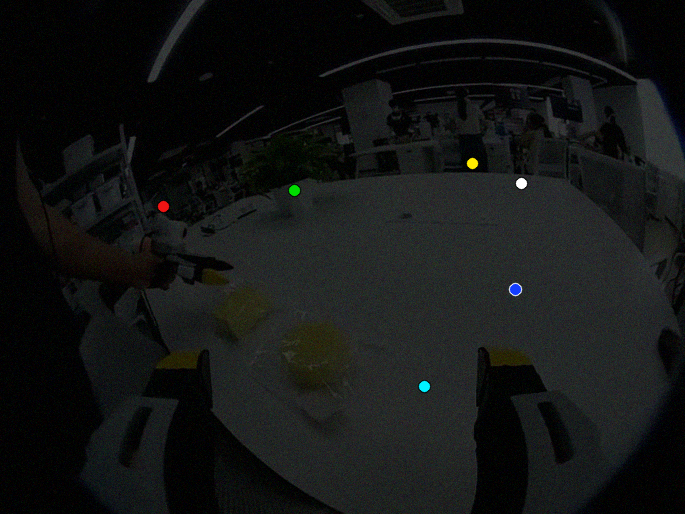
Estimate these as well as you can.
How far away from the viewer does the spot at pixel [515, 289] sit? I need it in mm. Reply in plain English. The spot at pixel [515, 289] appears at a camera distance of 266 mm.
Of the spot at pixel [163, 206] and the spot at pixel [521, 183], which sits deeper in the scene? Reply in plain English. Of the spot at pixel [163, 206] and the spot at pixel [521, 183], the more remote from the camera is the spot at pixel [163, 206].
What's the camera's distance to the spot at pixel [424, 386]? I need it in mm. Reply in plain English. Relative to the camera, the spot at pixel [424, 386] sits at a depth of 196 mm.
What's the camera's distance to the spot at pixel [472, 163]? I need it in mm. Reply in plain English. The distance from the camera to the spot at pixel [472, 163] is 2254 mm.
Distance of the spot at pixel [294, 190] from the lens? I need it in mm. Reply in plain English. The picture puts the spot at pixel [294, 190] at a depth of 792 mm.
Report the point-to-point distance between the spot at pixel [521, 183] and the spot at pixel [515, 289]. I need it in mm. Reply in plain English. The 3D distance between the spot at pixel [521, 183] and the spot at pixel [515, 289] comes to 677 mm.
